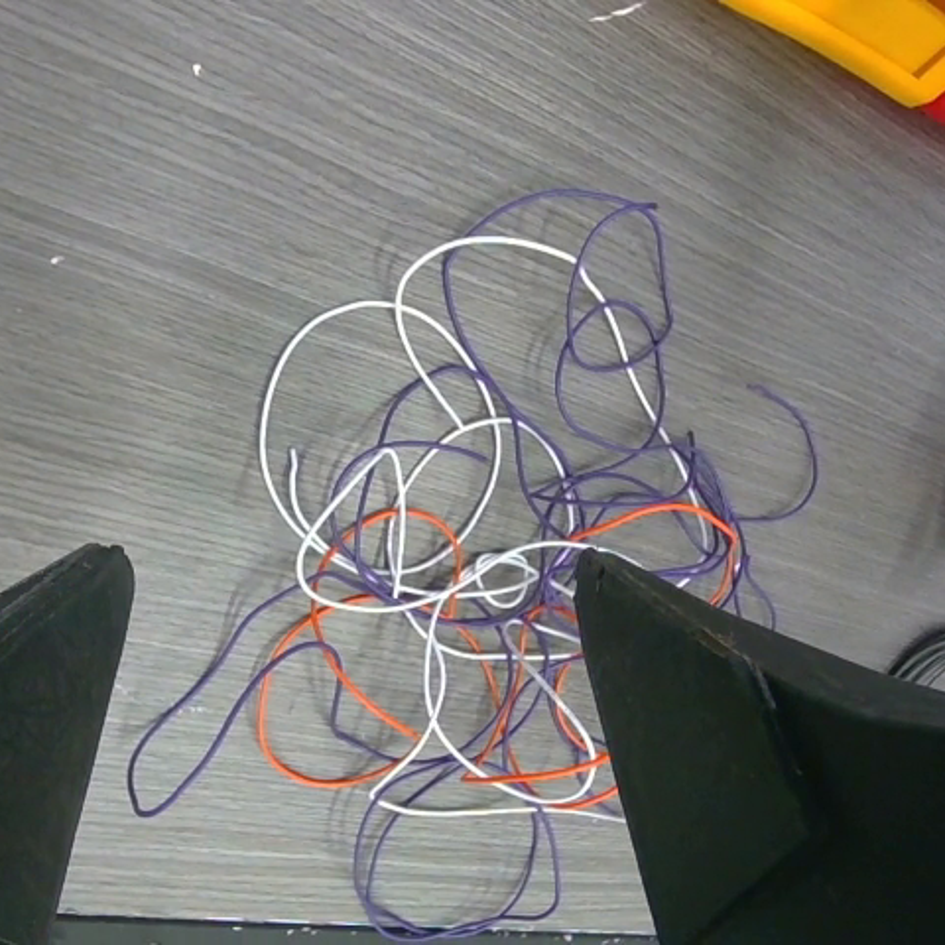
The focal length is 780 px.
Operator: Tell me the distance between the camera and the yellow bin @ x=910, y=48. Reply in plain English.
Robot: 28.8 cm or so.
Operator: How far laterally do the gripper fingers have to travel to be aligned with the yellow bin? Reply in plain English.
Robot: Roughly 20.9 cm to the right.
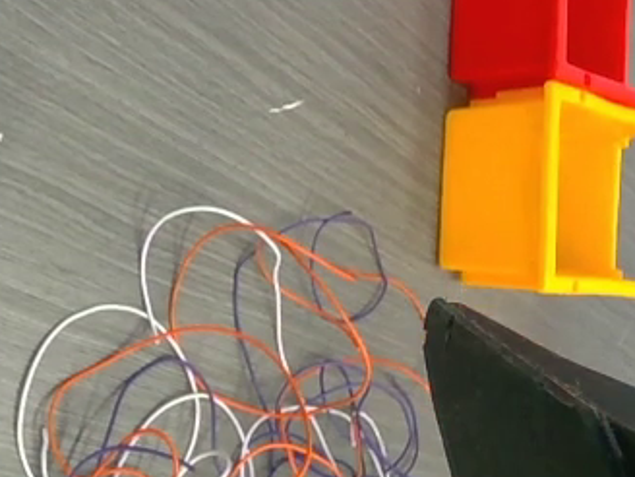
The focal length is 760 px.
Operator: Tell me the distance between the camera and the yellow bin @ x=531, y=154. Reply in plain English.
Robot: 43.5 cm or so.
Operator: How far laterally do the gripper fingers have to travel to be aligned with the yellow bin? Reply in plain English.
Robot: Roughly 18.3 cm to the right.
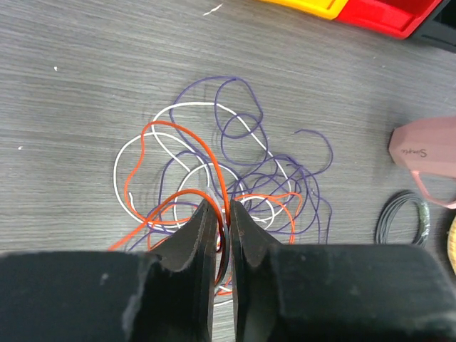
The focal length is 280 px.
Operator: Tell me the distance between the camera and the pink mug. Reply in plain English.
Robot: 35.1 cm or so.
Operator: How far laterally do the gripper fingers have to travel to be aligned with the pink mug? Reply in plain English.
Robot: Roughly 25.2 cm to the right.
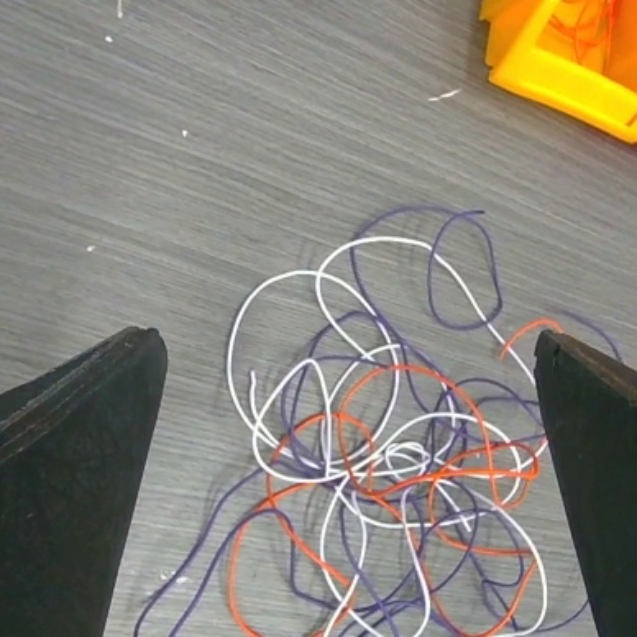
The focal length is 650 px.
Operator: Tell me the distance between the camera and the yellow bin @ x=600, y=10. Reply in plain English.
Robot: 44.7 cm or so.
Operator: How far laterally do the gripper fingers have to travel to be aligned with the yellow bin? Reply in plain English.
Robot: Roughly 17.2 cm to the right.
